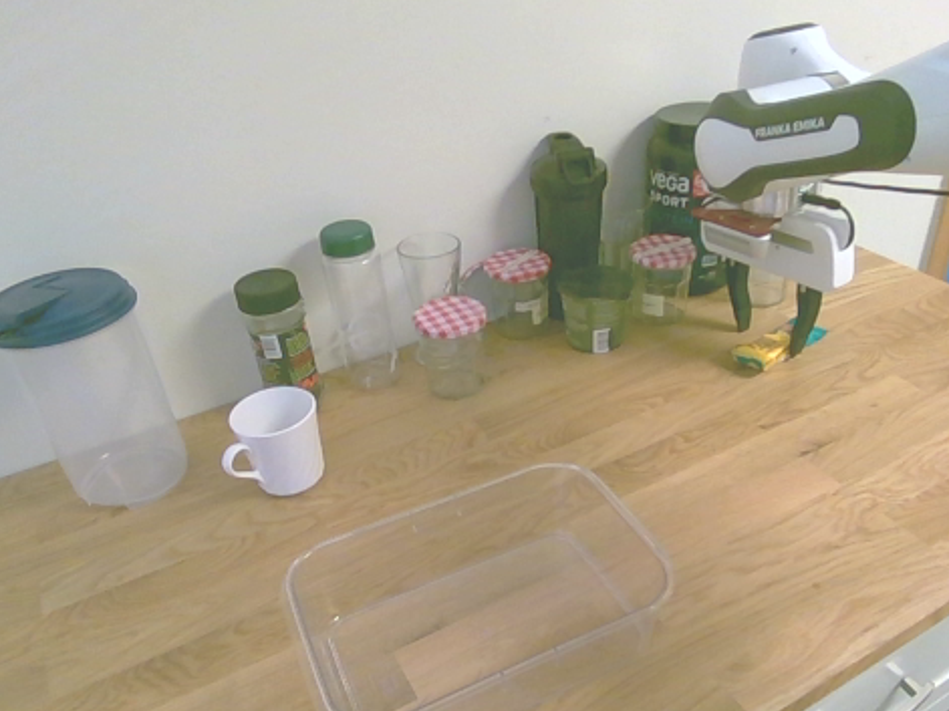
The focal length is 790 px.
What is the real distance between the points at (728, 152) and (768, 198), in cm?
15.4
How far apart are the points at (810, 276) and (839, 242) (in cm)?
5.0
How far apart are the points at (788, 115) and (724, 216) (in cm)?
30.5
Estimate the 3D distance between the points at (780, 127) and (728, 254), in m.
0.316
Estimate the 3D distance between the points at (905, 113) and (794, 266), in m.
0.330
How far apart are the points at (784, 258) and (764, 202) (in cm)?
7.2
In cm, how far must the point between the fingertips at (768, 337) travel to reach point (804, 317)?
7.6
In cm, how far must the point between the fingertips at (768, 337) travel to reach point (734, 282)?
7.9
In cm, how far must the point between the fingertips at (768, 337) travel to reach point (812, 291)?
10.9
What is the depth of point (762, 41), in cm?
75.8
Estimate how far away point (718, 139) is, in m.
0.704
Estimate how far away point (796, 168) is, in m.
0.635
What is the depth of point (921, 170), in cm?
56.4
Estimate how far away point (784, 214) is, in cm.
84.6
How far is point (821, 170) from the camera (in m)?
0.615
